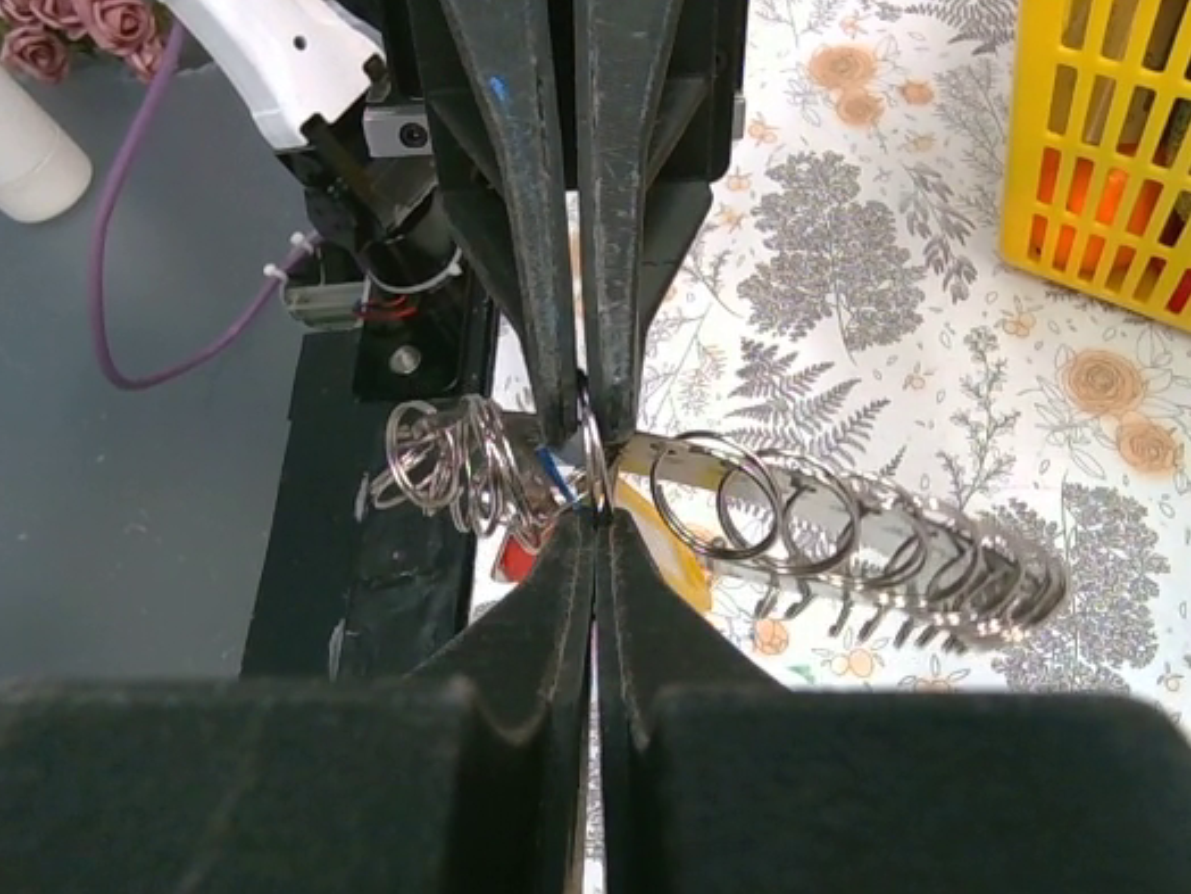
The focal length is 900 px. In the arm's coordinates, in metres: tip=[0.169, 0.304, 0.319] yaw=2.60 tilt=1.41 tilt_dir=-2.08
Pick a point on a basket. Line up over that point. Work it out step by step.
Basket: at (1167, 192)
Going straight down, the gripper lands at: (597, 527)
Gap right in the image ≈ 0.217 m
Gap up in the image ≈ 0.224 m
Image right, in the arm's axes = (cos(yaw), sin(yaw)) = (cos(2.60), sin(2.60)) = (-0.857, 0.516)
Image up, in the arm's axes = (-sin(yaw), cos(yaw)) = (-0.516, -0.857)
Move = gap right * image right + gap up * image up = 0.217 * (-0.857, 0.516) + 0.224 * (-0.516, -0.857) = (-0.302, -0.080) m
Goal = tip + move = (0.169, 0.304) + (-0.302, -0.080) = (-0.133, 0.224) m
Distance to move = sqrt((-0.302)^2 + (-0.080)^2) = 0.312 m
Already lined up (within 0.02 m)? 0.312 >= 0.02, so no
